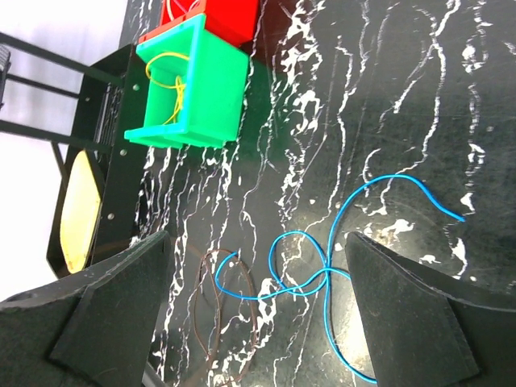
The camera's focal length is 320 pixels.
side shift to align with the green bin at (214, 74) = Left by 5 cm.
end effector tip to the red plastic bin at (230, 18) distance = 29 cm.
